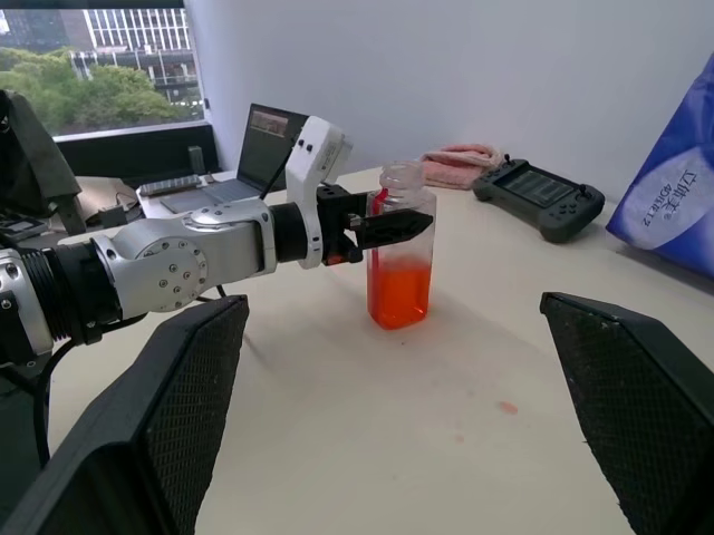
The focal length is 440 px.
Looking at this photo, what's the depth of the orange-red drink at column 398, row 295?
About 16.2 in from the camera.
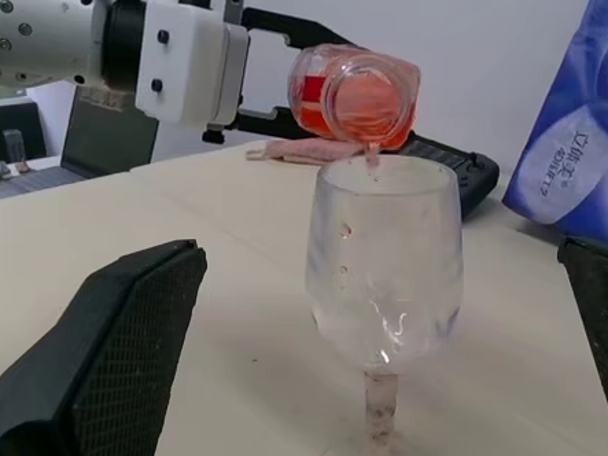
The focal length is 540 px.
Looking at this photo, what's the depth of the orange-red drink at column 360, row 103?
About 9.1 in from the camera.
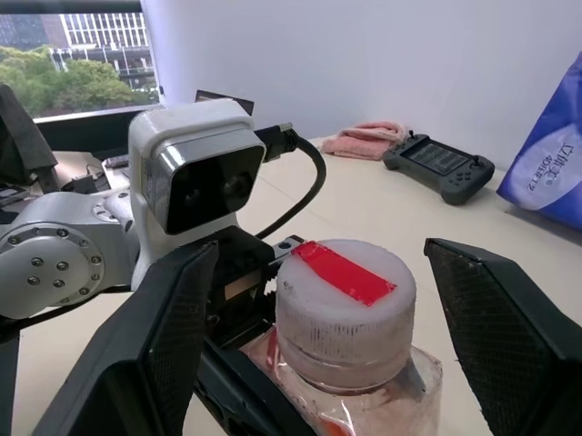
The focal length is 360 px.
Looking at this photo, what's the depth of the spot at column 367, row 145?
About 29.1 in from the camera.
